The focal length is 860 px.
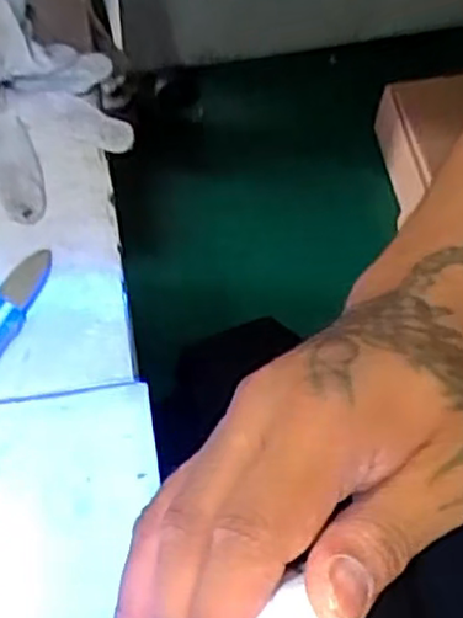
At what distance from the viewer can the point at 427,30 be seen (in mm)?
1511

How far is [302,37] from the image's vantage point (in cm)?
146.2

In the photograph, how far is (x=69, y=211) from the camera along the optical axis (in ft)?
1.73

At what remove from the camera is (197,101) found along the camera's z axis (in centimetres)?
146.1

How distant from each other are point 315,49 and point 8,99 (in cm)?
102.3

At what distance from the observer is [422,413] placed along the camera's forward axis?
25.0 cm

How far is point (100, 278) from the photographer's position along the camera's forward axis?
0.51m

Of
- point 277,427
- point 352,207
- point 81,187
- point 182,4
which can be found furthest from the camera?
point 352,207

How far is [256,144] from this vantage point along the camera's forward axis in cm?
149.1

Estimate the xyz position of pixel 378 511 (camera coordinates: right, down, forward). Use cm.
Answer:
(4.2, 5.8, 24.1)

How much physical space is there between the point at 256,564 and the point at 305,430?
0.132 feet

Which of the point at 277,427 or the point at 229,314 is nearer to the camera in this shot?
the point at 277,427

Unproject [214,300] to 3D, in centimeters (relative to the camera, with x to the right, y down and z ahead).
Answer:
(-2.6, -0.8, 135.6)

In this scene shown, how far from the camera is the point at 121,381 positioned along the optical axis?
1.559 ft

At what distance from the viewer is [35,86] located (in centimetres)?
55.5

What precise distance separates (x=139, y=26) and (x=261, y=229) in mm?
346

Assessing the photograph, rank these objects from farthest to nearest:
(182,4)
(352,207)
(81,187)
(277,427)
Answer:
(352,207) → (182,4) → (81,187) → (277,427)

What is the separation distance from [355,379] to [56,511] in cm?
23.8

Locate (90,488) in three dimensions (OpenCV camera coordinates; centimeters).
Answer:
(-7.5, 9.5, 44.2)

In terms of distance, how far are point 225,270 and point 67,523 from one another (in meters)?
0.97

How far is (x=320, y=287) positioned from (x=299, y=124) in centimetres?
29.9
